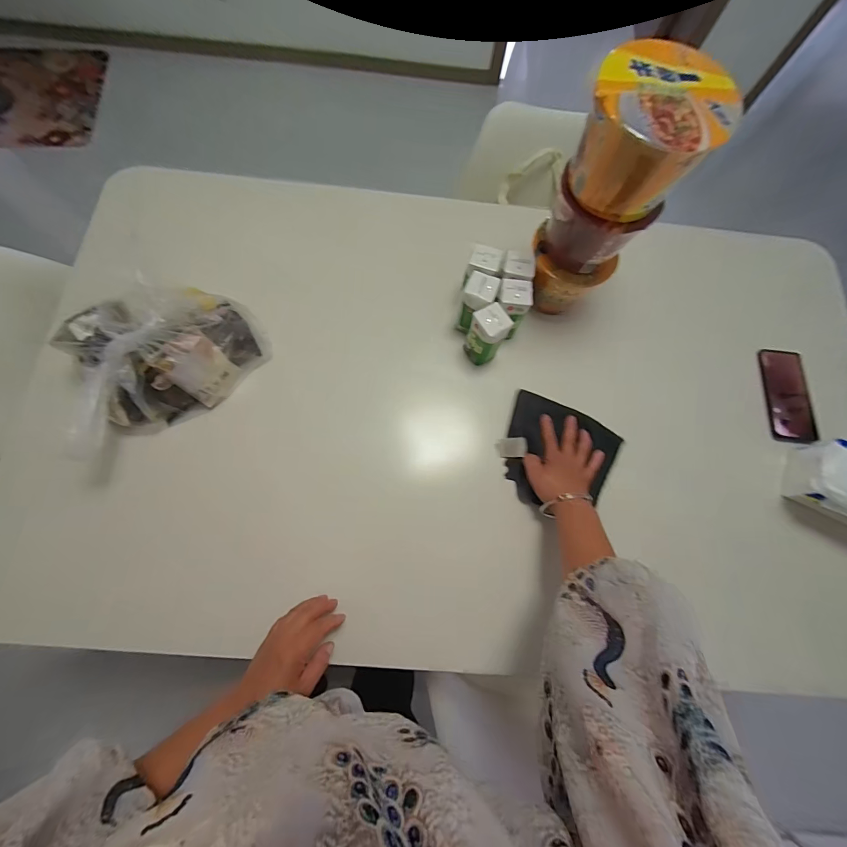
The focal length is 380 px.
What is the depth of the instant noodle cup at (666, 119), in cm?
42.3
